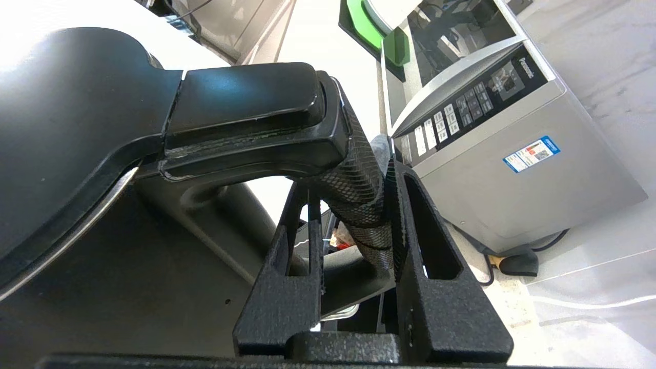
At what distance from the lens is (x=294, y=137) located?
0.266ft

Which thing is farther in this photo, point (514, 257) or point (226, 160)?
point (514, 257)

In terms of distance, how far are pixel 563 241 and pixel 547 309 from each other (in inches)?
5.38

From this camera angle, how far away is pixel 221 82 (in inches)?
3.61

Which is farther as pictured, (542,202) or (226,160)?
(542,202)

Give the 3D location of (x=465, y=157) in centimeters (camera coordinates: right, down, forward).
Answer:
(20.0, -4.4, 48.9)

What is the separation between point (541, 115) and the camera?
42.0cm

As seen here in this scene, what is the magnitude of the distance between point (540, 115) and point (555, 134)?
4.5 cm

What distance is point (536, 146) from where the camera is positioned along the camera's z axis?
46.1 centimetres

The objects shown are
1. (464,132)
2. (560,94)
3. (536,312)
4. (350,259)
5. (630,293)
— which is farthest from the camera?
(536,312)

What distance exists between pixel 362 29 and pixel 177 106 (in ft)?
2.88

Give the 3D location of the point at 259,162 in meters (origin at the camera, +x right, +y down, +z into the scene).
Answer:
(-0.017, -0.006, 0.082)

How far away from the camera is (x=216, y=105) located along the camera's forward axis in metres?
0.08

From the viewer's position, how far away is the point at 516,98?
0.42 meters

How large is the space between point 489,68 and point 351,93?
27.6 centimetres

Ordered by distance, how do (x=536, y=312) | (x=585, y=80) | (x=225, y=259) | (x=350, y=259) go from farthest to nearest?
1. (x=585, y=80)
2. (x=536, y=312)
3. (x=350, y=259)
4. (x=225, y=259)

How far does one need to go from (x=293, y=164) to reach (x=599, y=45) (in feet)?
3.23

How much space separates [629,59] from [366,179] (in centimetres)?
90.8

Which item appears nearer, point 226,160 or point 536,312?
point 226,160

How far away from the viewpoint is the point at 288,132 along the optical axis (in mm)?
82

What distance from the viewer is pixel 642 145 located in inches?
24.23

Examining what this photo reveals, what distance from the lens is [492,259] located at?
703mm

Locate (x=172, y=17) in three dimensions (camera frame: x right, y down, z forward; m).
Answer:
(-0.601, -0.651, 1.266)
